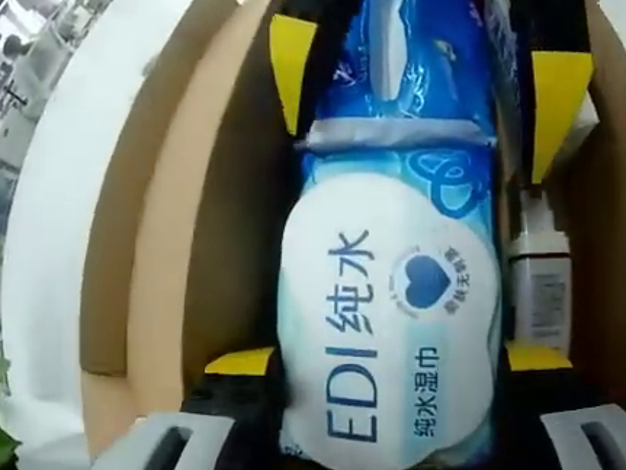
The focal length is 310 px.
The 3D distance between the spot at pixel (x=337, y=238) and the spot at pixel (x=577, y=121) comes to 106 millimetres.
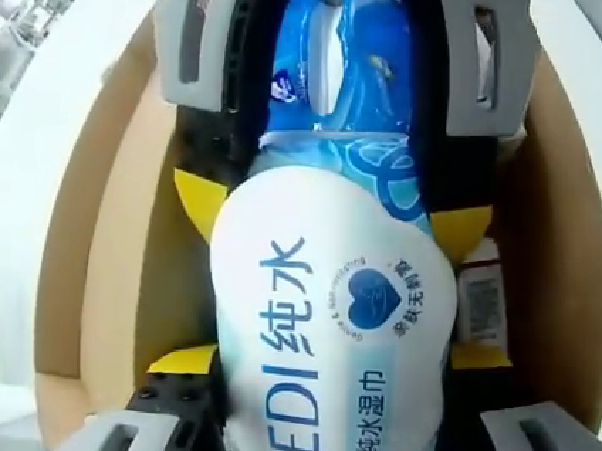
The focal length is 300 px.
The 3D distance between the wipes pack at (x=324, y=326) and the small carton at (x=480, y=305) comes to 89 millimetres.
